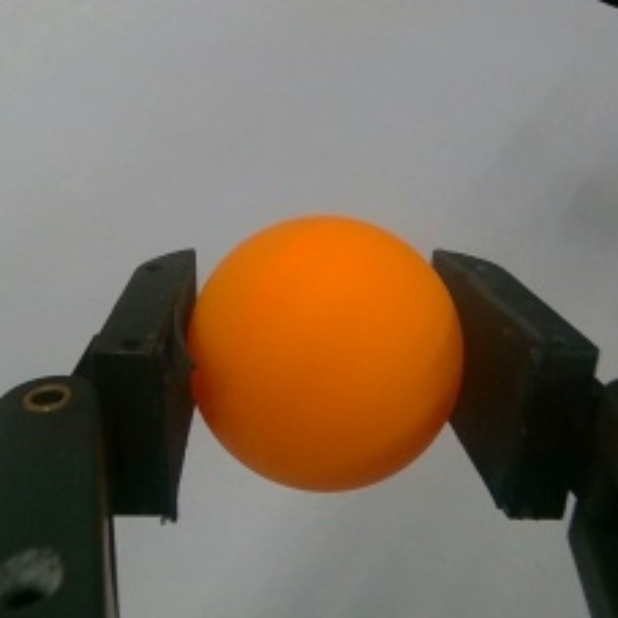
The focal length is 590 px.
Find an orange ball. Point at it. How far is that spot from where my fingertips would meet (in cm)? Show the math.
Where the fingertips would meet: pixel (306, 302), depth ≈ 11.2 cm
Orange ball: pixel (322, 325), depth ≈ 8.1 cm
Forward = object depth − fingertip depth = 8.1 − 11.2 = -3.1 cm
Right of the fingertips ≈ 0.0 cm
Down from the fingertips ≈ 0.3 cm
Distance = √(forward² + right² + down²) = √((-3.1)² + 0.0² + 0.3²) = 3.1 cm
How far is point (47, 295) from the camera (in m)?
0.248
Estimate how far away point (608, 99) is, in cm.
34.8
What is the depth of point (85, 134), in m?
0.300
